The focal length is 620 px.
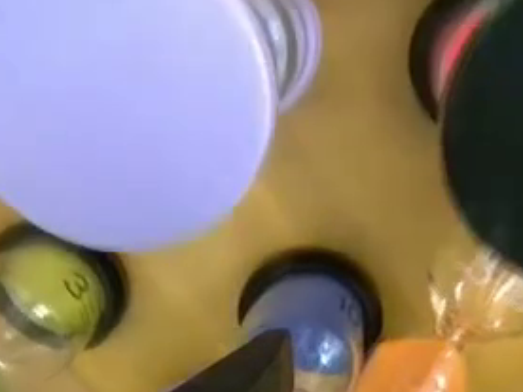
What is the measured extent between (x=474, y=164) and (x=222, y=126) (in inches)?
1.31

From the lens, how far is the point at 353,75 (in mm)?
176

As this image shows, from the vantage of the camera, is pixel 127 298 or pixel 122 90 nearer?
pixel 122 90

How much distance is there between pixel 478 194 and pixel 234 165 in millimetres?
33

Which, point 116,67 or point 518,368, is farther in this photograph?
point 518,368

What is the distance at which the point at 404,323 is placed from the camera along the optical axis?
0.647 ft

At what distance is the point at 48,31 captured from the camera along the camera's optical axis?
81mm

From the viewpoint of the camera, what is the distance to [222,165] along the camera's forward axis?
0.083 meters

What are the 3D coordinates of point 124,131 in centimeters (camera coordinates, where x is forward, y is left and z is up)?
(8.3, 1.7, 0.8)

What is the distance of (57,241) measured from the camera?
198 millimetres

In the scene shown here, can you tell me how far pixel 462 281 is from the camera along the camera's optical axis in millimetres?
188

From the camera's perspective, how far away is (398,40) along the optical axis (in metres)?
0.170

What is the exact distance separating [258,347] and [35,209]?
37mm

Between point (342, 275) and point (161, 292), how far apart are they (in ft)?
0.201

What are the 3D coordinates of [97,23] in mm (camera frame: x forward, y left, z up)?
(79, 19, 20)

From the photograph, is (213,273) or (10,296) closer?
(10,296)

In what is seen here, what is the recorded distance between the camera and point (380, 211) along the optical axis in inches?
7.35

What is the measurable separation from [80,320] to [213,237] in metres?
0.046

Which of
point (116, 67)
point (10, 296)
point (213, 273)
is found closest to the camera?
point (116, 67)

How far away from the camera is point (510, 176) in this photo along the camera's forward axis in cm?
7.8

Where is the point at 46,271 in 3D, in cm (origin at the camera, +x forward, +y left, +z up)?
(19.0, 6.1, -2.2)

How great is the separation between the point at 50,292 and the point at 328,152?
89mm

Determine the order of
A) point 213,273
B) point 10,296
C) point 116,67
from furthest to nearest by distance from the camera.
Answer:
point 213,273, point 10,296, point 116,67
